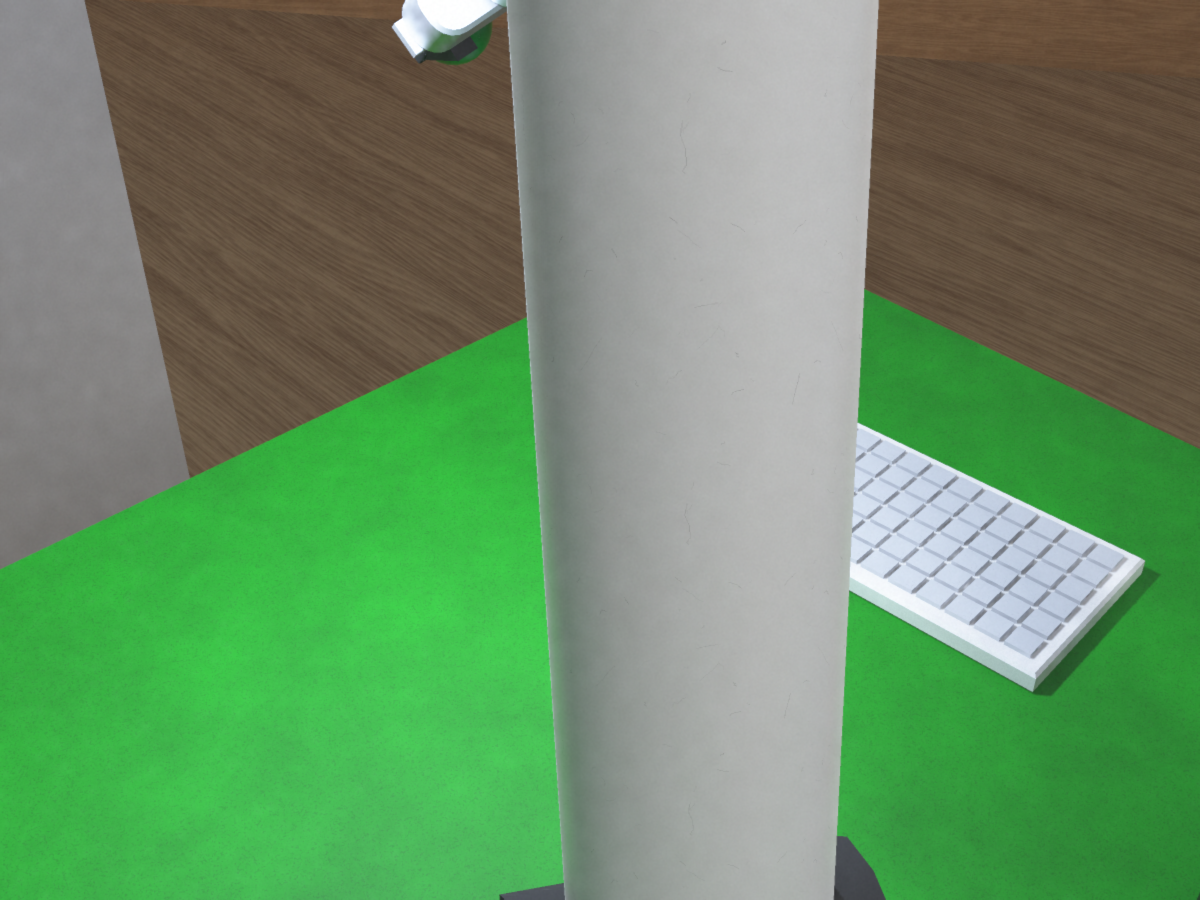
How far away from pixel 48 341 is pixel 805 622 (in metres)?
1.785

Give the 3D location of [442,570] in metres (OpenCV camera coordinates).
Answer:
(-0.095, 0.072, 0.866)

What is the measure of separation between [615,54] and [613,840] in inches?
7.80

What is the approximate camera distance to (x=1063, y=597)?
82.2 centimetres

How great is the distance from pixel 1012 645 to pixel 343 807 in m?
0.369

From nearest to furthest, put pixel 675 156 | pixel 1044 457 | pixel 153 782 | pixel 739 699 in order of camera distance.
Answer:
pixel 675 156 < pixel 739 699 < pixel 153 782 < pixel 1044 457

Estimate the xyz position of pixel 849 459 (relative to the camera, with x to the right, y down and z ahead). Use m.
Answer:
(0.057, 0.002, 0.331)

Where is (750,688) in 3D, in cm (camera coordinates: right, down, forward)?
(3.5, 5.6, 33.6)

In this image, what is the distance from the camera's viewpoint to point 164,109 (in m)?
3.664

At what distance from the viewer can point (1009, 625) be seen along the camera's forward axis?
804 mm

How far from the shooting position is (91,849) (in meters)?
0.704

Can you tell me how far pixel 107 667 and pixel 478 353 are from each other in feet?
1.205

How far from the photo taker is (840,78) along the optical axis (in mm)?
280

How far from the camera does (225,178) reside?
3.356 m

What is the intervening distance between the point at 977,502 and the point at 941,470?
36mm

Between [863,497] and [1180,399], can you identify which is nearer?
[863,497]

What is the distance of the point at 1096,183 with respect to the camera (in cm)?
333.1

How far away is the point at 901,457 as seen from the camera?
0.931 metres

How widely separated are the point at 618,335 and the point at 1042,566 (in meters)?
0.608

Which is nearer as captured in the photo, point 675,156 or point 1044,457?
point 675,156

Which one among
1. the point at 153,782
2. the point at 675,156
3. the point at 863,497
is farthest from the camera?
the point at 863,497

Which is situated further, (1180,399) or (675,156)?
(1180,399)

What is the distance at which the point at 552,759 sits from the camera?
0.749m
